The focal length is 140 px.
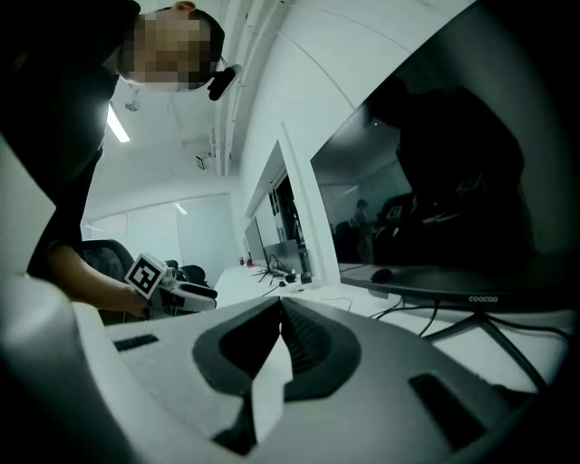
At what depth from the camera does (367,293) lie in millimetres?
422

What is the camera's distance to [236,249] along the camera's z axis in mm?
2652

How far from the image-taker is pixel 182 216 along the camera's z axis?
2.32 m

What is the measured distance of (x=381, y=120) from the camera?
0.542ft

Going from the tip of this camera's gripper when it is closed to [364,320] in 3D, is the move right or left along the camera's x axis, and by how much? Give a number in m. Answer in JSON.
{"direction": "right", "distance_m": 0.051}

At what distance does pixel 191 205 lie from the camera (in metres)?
2.42

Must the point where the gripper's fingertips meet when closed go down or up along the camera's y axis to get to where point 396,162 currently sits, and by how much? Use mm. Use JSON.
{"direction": "up", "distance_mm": 160}

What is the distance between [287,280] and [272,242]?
1280 millimetres

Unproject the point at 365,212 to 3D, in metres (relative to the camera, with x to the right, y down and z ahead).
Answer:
(0.155, -0.036, 0.245)

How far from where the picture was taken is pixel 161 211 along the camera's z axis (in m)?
2.16

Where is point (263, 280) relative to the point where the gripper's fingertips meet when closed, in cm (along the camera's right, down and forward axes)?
(-16.8, 32.5, 90.1)

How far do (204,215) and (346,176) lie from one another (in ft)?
9.32

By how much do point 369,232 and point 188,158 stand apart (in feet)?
11.81

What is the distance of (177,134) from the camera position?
2031mm

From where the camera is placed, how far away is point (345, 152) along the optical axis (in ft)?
0.83

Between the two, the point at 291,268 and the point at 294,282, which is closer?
the point at 294,282

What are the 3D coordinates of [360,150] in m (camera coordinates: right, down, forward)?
(0.141, -0.152, 0.222)

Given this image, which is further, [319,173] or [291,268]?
[291,268]

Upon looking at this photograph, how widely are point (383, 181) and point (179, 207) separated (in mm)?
3138

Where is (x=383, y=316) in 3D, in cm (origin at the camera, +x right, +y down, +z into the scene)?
(24.7, 21.8, 27.3)

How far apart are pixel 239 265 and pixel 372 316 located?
2572 millimetres

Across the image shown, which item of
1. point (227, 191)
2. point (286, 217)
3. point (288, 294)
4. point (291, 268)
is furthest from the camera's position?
point (227, 191)

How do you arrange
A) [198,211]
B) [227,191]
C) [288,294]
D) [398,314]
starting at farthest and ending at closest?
[227,191] → [198,211] → [288,294] → [398,314]

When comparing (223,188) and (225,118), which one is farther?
(223,188)

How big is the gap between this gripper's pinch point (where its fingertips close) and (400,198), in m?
0.23

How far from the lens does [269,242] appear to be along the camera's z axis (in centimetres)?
206.1

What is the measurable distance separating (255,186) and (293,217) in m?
0.65
